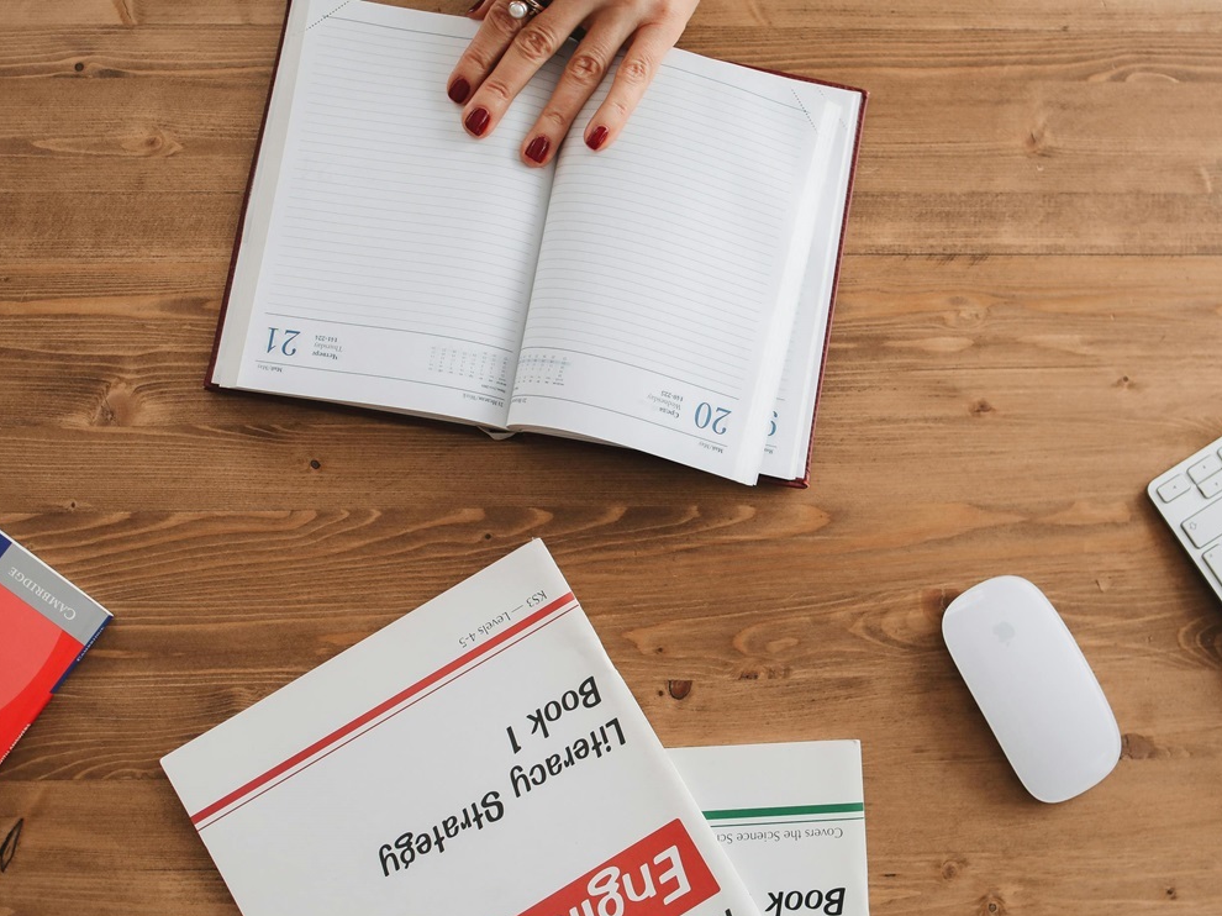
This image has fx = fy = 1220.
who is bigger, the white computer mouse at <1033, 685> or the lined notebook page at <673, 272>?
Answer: The lined notebook page
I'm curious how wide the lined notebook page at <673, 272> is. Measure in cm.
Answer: 13 centimeters
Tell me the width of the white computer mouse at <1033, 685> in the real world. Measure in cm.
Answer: 6 centimeters
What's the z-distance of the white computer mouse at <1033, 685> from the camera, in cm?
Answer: 59 centimeters
